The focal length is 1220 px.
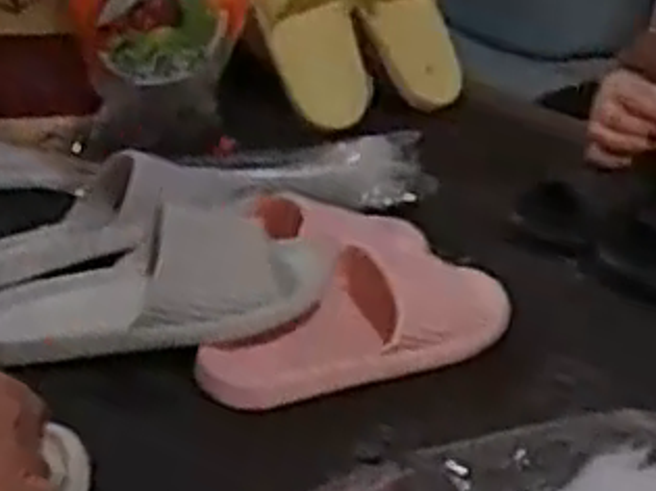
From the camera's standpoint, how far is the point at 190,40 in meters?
1.191

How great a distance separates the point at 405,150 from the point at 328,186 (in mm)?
109

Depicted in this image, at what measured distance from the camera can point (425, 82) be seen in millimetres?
1412

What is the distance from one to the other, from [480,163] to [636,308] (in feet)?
0.878

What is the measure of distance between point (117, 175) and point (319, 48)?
0.411 meters

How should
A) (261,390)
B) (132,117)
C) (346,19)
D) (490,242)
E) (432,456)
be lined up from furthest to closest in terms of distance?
(346,19) → (132,117) → (490,242) → (261,390) → (432,456)

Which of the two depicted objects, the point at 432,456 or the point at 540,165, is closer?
the point at 432,456

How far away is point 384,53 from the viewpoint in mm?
1389

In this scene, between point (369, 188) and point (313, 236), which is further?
point (369, 188)

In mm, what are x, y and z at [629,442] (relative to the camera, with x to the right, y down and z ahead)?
(185, 120, 767)

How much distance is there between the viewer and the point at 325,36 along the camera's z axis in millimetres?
1362

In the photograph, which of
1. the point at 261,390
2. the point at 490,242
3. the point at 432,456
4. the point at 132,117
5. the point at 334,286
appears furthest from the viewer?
the point at 132,117

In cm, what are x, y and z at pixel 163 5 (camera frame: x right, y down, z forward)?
(-16.0, -23.3, 117.0)

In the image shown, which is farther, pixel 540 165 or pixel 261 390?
pixel 540 165

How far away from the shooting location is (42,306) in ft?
2.911

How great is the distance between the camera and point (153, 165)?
3.286 ft

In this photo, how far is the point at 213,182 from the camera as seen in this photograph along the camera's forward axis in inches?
41.03

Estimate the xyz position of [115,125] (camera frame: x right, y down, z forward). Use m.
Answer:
(-0.217, -0.122, 1.235)

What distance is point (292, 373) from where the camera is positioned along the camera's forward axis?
854 millimetres

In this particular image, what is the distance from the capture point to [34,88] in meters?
1.329

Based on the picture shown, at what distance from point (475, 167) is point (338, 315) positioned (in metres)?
0.354

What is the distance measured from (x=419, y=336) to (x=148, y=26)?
467mm

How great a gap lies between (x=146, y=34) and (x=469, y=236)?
0.371 metres
